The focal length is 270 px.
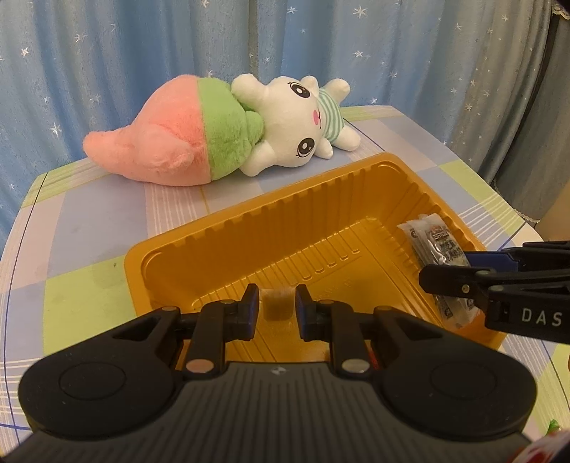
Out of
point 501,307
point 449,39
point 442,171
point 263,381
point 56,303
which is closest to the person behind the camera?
point 263,381

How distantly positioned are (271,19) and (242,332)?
50.7 centimetres

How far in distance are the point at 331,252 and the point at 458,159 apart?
1.176ft

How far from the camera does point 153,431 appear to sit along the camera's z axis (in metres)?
0.036

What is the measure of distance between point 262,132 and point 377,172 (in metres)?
0.144

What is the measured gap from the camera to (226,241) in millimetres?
206

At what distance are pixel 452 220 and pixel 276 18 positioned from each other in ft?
1.477

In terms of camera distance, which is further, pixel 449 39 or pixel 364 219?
pixel 449 39

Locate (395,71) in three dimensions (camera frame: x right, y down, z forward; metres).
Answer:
(0.333, -0.442, 0.615)

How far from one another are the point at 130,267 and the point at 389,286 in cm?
22.7

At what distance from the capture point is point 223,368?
2.41 inches

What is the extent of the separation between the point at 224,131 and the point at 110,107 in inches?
12.89

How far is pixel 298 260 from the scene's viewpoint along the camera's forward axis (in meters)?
0.254

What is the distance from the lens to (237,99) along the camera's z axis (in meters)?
0.291

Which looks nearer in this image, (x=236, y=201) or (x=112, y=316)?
(x=112, y=316)

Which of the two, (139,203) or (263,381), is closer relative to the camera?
(263,381)

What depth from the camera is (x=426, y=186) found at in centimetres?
23.6

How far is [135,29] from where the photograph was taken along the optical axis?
0.349m

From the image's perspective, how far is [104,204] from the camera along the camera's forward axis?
12.08 inches

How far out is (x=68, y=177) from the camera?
351 mm

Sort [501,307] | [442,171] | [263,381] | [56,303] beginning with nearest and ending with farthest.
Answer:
[263,381], [501,307], [56,303], [442,171]

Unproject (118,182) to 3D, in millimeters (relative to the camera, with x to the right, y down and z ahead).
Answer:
(-236, -63, 336)

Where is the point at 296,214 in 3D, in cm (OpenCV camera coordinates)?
(1.5, -1.0, 23.1)
